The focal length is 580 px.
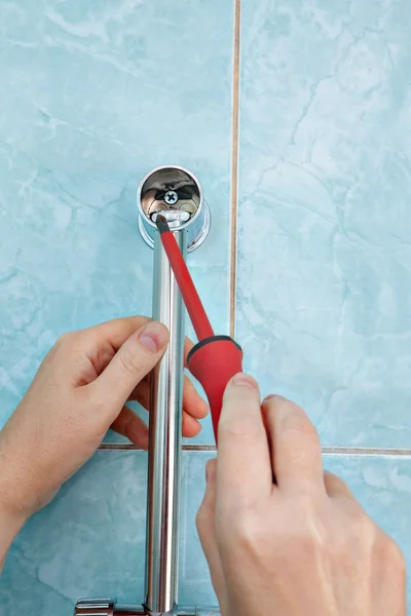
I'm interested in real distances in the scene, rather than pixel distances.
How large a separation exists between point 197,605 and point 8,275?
0.32m

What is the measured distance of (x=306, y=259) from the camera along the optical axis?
529 mm

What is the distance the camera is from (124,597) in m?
0.49

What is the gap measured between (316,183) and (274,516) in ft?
1.15

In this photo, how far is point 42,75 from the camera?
0.56 meters

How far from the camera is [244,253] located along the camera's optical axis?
0.53 m

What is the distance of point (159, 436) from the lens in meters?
0.41

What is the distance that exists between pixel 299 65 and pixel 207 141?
12 centimetres

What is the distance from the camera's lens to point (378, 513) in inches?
19.7

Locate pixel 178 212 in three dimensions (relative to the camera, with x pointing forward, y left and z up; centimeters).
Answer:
(49, 2, 8)

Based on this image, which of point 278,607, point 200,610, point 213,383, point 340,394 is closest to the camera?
point 278,607

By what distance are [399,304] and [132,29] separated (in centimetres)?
36

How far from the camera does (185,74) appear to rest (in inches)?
21.7

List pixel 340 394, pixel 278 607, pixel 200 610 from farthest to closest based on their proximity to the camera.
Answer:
pixel 340 394 → pixel 200 610 → pixel 278 607

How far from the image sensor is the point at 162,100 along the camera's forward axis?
550mm

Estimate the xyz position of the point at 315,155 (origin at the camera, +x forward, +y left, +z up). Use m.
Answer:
(0.54, -0.10, 0.14)

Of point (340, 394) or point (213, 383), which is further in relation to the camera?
point (340, 394)

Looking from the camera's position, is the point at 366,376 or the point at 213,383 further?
the point at 366,376

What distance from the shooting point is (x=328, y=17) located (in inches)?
21.9

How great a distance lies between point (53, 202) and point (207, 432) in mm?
253

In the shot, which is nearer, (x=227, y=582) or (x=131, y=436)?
(x=227, y=582)

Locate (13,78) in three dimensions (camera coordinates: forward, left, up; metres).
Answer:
(0.55, 0.18, 0.22)

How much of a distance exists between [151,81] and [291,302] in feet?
0.81
